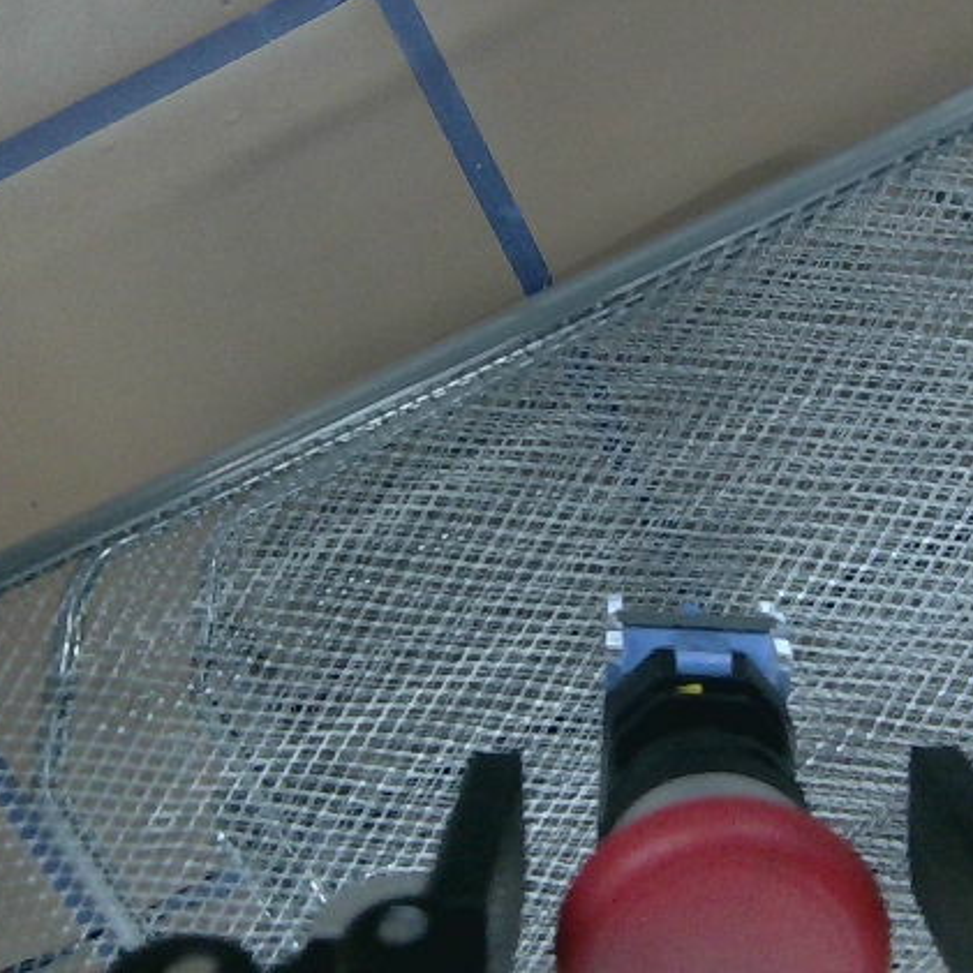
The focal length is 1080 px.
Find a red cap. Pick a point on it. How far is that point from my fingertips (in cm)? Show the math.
Where the fingertips would meet: at (714, 805), depth ≈ 16.0 cm
Red cap: at (715, 886), depth ≈ 12.6 cm
Ahead = object depth - fingertip depth = 12.6 - 16.0 = -3.4 cm
Right of the fingertips ≈ -0.2 cm
Down from the fingertips ≈ -0.3 cm
Straight-line distance = sqrt(ahead^2 + right^2 + down^2) = sqrt((-3.4)^2 + (-0.2)^2 + (-0.3)^2) = 3.4 cm
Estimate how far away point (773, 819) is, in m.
0.129
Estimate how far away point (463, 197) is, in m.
0.329
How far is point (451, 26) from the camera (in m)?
0.320
